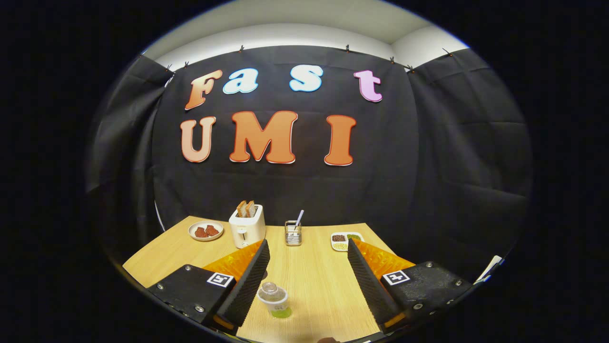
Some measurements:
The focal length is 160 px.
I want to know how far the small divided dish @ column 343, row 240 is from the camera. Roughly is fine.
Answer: 63 centimeters.
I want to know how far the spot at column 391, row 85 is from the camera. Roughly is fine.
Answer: 77 centimeters.
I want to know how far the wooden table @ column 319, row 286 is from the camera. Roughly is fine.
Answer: 38 centimeters.
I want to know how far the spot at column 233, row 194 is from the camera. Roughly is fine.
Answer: 82 centimeters.
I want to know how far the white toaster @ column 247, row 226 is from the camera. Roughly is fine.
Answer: 53 centimeters.
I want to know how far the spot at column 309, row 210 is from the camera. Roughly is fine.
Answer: 83 centimeters.
